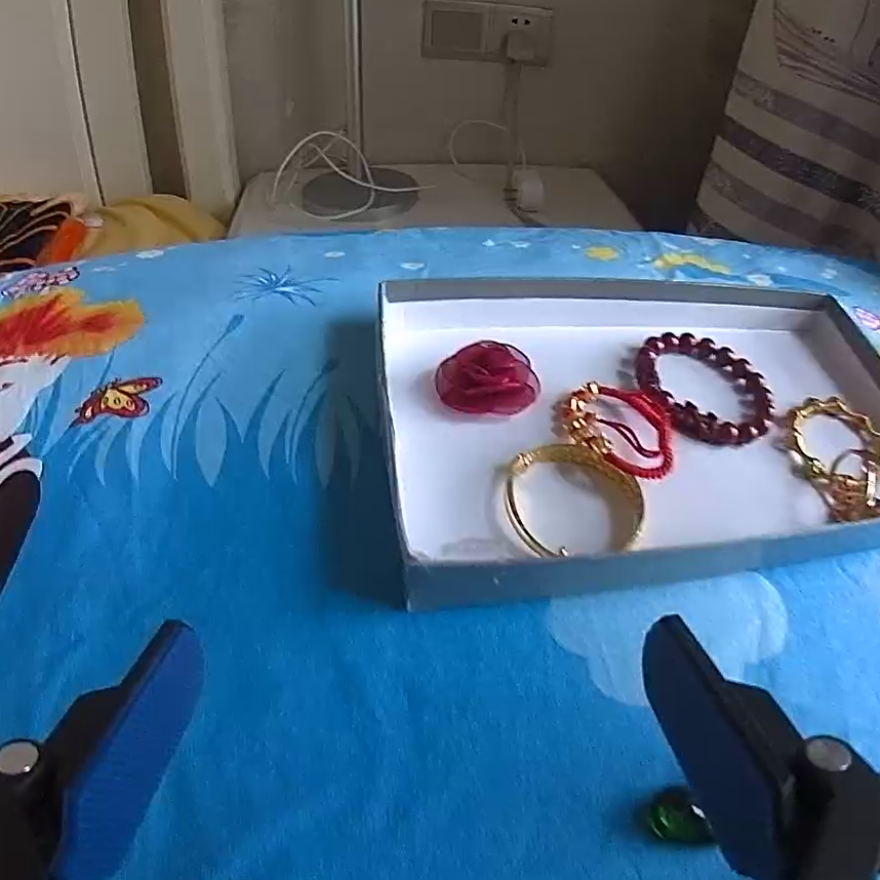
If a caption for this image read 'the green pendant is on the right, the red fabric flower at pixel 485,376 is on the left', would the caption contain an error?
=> No.
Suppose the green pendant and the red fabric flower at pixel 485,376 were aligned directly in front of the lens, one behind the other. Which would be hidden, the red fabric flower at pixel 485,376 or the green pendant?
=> The red fabric flower.
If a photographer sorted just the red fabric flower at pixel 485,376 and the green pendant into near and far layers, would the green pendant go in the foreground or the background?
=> The foreground.
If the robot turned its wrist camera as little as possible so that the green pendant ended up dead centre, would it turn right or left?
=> Right.
